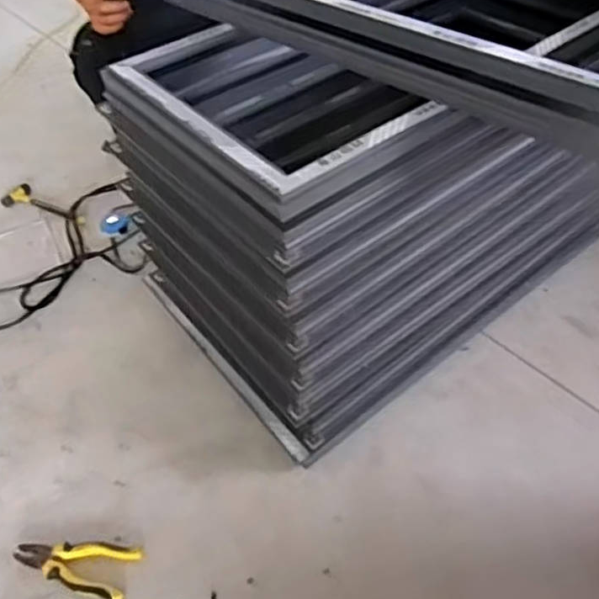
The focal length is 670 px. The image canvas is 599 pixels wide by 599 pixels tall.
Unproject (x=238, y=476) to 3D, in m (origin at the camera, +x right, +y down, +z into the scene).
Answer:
(-0.094, 0.281, 1.170)

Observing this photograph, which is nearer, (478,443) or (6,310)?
(478,443)

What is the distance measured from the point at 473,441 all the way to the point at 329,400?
264 mm

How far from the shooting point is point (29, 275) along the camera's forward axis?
1.578 metres

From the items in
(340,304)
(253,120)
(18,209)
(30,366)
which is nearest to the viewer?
(340,304)

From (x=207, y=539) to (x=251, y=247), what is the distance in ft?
1.601

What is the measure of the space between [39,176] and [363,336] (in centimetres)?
116.0

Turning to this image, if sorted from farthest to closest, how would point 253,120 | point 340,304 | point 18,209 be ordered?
1. point 18,209
2. point 253,120
3. point 340,304

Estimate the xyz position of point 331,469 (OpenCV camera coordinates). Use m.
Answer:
(0.057, 0.272, 1.160)

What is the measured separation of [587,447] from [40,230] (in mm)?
1298

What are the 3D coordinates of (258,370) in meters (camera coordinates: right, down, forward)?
(-0.061, 0.106, 1.105)

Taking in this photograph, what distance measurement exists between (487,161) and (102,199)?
108.6cm

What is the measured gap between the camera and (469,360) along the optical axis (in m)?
1.265

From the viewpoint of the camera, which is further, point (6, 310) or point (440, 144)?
point (6, 310)

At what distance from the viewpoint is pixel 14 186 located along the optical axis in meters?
1.800

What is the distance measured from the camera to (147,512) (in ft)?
3.738

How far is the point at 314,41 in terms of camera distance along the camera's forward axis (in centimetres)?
100.7

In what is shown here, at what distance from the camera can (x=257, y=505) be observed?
1141mm

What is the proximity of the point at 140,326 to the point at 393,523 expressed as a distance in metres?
0.649

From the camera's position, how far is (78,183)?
179.8cm

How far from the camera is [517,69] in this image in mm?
788

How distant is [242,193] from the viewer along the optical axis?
84.7cm
